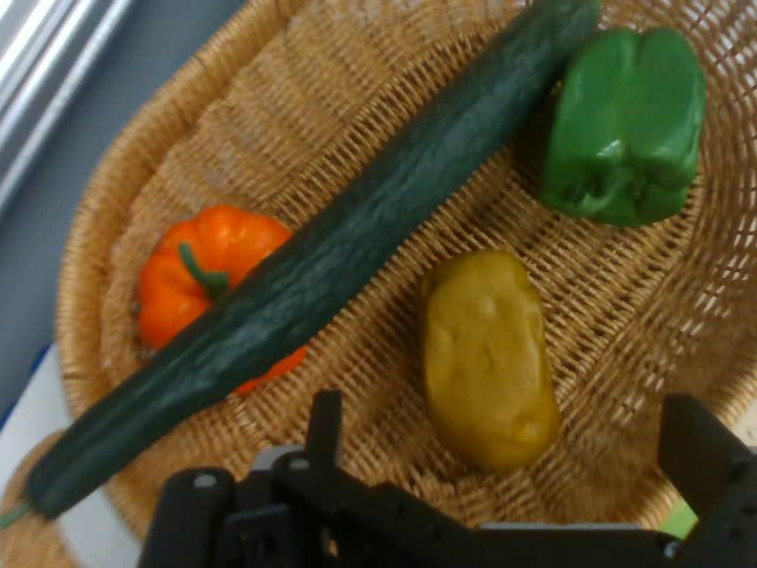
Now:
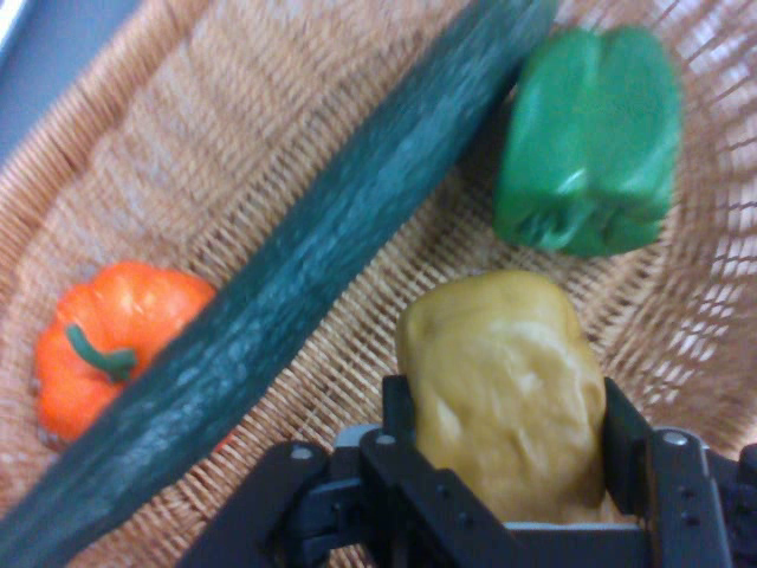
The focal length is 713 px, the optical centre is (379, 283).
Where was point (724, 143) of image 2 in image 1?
[746, 135]
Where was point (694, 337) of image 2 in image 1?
[716, 298]
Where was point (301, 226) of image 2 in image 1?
[377, 173]
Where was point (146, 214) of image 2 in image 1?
[235, 174]
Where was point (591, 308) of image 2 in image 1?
[624, 272]
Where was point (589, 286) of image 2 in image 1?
[623, 253]
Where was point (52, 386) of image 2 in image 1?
[154, 303]
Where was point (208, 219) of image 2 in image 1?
[287, 182]
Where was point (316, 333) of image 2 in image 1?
[377, 284]
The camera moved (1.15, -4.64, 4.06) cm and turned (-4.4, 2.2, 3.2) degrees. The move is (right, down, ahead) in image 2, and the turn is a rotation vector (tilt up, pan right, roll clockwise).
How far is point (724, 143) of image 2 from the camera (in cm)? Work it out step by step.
Same point in image 1: (746, 135)
Lens distortion: small
Without the rotation = (746, 135) rotated by (4.4, -2.2, -3.2) degrees = (709, 61)
Disparity in y = 61 - 143 = -82 px
Pixels from centre = 61 - 283 = -222 px
Depth = (focal length * move down - pixels from centre * move ahead) / disparity = (713 * (-4.64) - (-222) * 4.06) / (-82) = (-3308.32 - (-901.32)) / (-82) = -2407 / (-82) = 29.4 cm
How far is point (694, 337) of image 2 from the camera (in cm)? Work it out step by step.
Same point in image 1: (716, 298)
Lens distortion: small
Without the rotation = (716, 298) rotated by (4.4, -2.2, -3.2) degrees = (683, 226)
Disparity in y = 226 - 337 = -111 px
Pixels from centre = 226 - 283 = -57 px
Depth = (focal length * move down - pixels from centre * move ahead) / disparity = (713 * (-4.64) - (-57) * 4.06) / (-111) = (-3308.32 - (-231.42)) / (-111) = -3076.9 / (-111) = 27.7 cm
